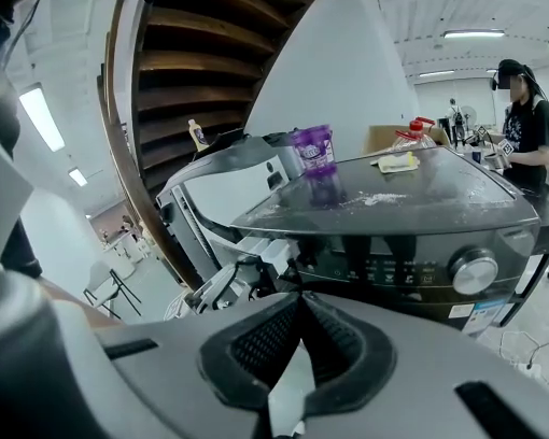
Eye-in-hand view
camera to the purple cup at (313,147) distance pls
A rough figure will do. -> approximately 549 mm
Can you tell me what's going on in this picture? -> A gripper is in front of a dark appliance with a silver knob and a purple container on top, in a bright white room where a person in a black cap stands to the right.
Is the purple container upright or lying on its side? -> Upright
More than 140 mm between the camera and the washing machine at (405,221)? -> yes
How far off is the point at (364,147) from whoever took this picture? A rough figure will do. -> approximately 893 mm
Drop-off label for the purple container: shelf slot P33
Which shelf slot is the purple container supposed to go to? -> The purple container should go to shelf slot P33.
